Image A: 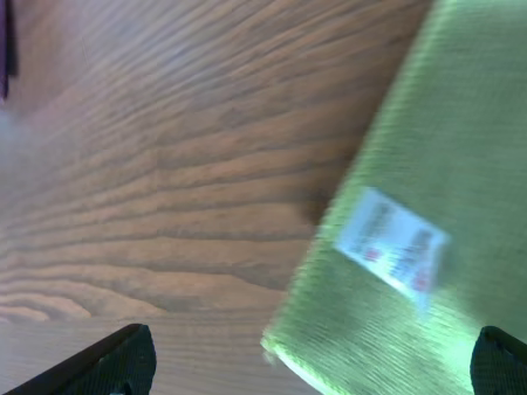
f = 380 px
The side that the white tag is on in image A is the right.
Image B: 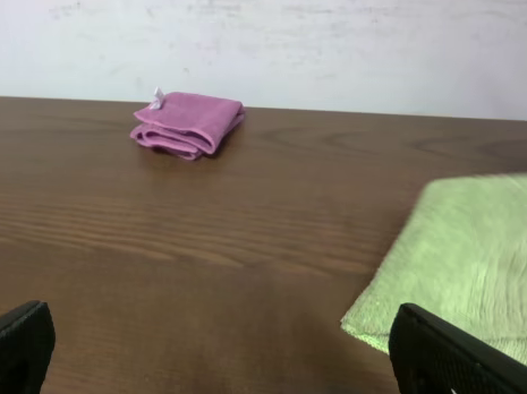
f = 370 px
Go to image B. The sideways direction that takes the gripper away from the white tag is right.
